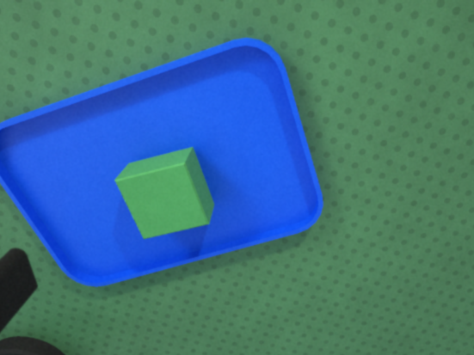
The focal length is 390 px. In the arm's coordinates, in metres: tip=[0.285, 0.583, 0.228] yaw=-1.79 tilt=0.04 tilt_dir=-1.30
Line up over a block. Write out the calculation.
Block: at (166, 193)
Where the gripper would land: (272, 80)
Offset right in the picture ≈ -0.079 m
Offset up in the picture ≈ -0.077 m
Picture right, in the arm's axes = (cos(yaw), sin(yaw)) = (cos(-1.79), sin(-1.79)) = (-0.217, -0.976)
Picture up, in the arm's axes = (-sin(yaw), cos(yaw)) = (0.976, -0.217)
Move = offset right × picture right + offset up × picture up = -0.079 × (-0.217, -0.976) + (-0.077) × (0.976, -0.217) = (-0.058, 0.094) m
Target = tip + move = (0.285, 0.583) + (-0.058, 0.094) = (0.227, 0.677) m
Length of the move = √((-0.058)² + 0.094²) = 0.110 m
Lined up to begin with (within 0.02 m)? 0.110 ≥ 0.02, so no
